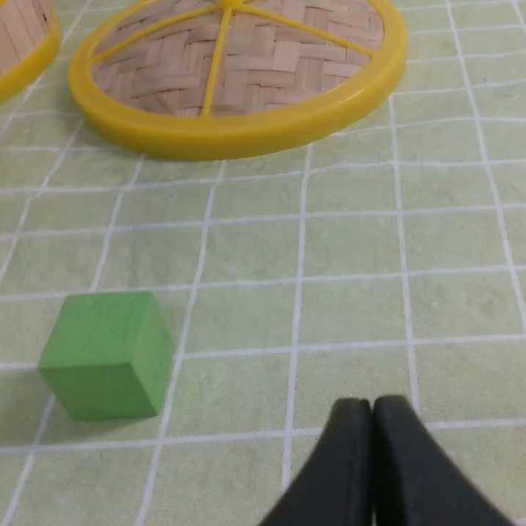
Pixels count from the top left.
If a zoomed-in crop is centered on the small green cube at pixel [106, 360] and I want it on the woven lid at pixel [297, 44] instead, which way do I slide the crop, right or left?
Right.
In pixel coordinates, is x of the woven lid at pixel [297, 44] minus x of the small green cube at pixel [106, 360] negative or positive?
Positive.
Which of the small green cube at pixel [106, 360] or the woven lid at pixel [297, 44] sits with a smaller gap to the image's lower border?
The small green cube.
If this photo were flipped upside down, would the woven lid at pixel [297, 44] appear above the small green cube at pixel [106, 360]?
No.
